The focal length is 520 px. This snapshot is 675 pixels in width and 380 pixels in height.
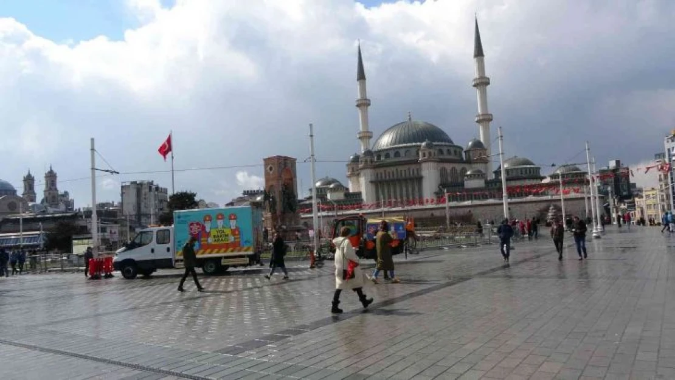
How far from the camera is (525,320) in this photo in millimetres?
8070

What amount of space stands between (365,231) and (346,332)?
1833cm

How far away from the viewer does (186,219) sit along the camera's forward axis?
73.5ft

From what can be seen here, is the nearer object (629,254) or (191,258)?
(191,258)

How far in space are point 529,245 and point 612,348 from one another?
25.1 meters

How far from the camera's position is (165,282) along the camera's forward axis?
1973 cm

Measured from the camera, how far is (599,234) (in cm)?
3300

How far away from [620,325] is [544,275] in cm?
683

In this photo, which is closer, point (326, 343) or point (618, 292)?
point (326, 343)

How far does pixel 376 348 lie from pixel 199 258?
16.7 m

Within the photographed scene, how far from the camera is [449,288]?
12398mm

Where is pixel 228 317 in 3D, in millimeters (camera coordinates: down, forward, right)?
(2460, 10047, -2101)

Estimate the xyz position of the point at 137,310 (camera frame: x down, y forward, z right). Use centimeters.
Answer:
(274, 1176, -454)

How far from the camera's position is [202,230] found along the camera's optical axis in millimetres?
22391

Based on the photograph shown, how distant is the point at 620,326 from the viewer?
733 cm

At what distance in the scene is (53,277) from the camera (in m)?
27.1

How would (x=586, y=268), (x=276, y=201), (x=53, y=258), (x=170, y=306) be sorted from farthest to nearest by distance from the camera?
(x=276, y=201), (x=53, y=258), (x=586, y=268), (x=170, y=306)

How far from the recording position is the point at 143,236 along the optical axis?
23016 millimetres

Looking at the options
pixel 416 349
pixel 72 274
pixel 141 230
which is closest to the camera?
pixel 416 349

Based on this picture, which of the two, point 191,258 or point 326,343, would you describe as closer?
point 326,343

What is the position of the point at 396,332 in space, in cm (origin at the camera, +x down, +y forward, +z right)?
(212, 769, 87)

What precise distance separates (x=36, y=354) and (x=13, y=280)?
2287 cm

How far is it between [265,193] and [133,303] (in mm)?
40440
